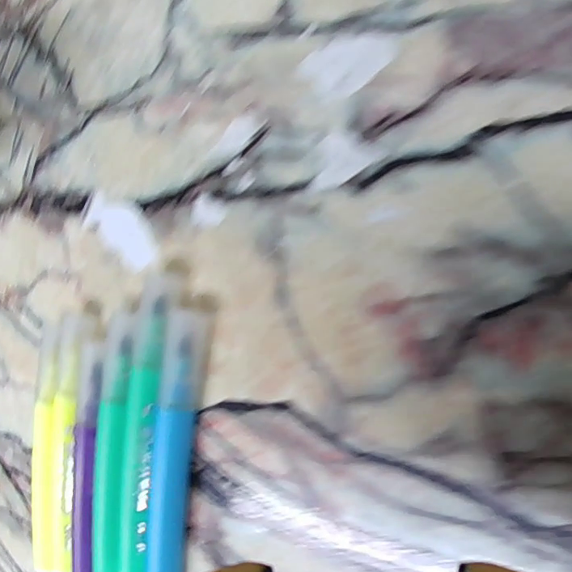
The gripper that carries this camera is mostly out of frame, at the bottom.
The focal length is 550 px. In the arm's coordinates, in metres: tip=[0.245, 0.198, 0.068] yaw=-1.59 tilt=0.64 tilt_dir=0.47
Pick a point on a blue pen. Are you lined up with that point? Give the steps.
Blue pen: at (188, 324)
Where the gripper would land if it went straight down: (456, 456)
Offset right in the picture ≈ -0.095 m
Offset up in the picture ≈ 0.040 m
Picture right, in the arm's axes = (cos(yaw), sin(yaw)) = (cos(-1.59), sin(-1.59)) = (-0.019, -1.000)
Picture up, in the arm's axes = (-sin(yaw), cos(yaw)) = (1.000, -0.019)
Move = offset right * picture right + offset up * picture up = -0.095 * (-0.019, -1.000) + 0.040 * (1.000, -0.019) = (0.042, 0.094) m
Goal = tip + move = (0.245, 0.198) + (0.042, 0.094) = (0.287, 0.292) m
Distance to move = sqrt(0.042^2 + 0.094^2) = 0.103 m
Lined up (within 0.02 m)? 0.103 >= 0.02, so no
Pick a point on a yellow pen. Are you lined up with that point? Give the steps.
Yellow pen: at (44, 509)
Where the gripper would land if it went straight down: (456, 456)
Offset right in the picture ≈ -0.185 m
Offset up in the picture ≈ -0.050 m
Picture right, in the arm's axes = (cos(yaw), sin(yaw)) = (cos(-1.59), sin(-1.59)) = (-0.019, -1.000)
Picture up, in the arm's axes = (-sin(yaw), cos(yaw)) = (1.000, -0.019)
Move = offset right * picture right + offset up * picture up = -0.185 * (-0.019, -1.000) + (-0.050) * (1.000, -0.019) = (-0.046, 0.186) m
Goal = tip + move = (0.245, 0.198) + (-0.046, 0.186) = (0.199, 0.384) m
Distance to move = sqrt((-0.046)^2 + 0.186^2) = 0.192 m
Lined up (within 0.02 m)? 0.192 >= 0.02, so no
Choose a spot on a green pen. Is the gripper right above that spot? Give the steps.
Green pen: at (163, 287)
Where the gripper would land if it went straight down: (456, 456)
Offset right in the picture ≈ -0.110 m
Offset up in the picture ≈ 0.054 m
Picture right, in the arm's axes = (cos(yaw), sin(yaw)) = (cos(-1.59), sin(-1.59)) = (-0.019, -1.000)
Picture up, in the arm's axes = (-sin(yaw), cos(yaw)) = (1.000, -0.019)
Move = offset right * picture right + offset up * picture up = -0.110 * (-0.019, -1.000) + 0.054 * (1.000, -0.019) = (0.056, 0.109) m
Goal = tip + move = (0.245, 0.198) + (0.056, 0.109) = (0.301, 0.307) m
Distance to move = sqrt(0.056^2 + 0.109^2) = 0.123 m
Lined up (within 0.02 m)? 0.123 >= 0.02, so no
